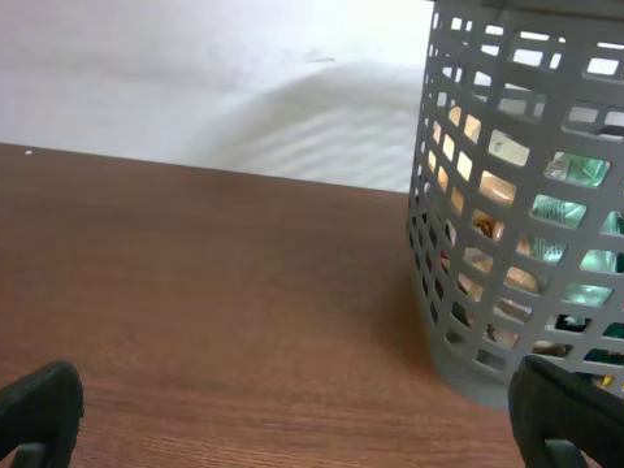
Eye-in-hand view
Which is closer to the camera if you compare the point at x=471, y=82 and the point at x=216, y=89? the point at x=471, y=82
Depth to the point at x=224, y=172, please. No need to be exact. approx. 62 cm
Are the camera and the point at x=420, y=256 separated by more than 20 cm? True or false? true
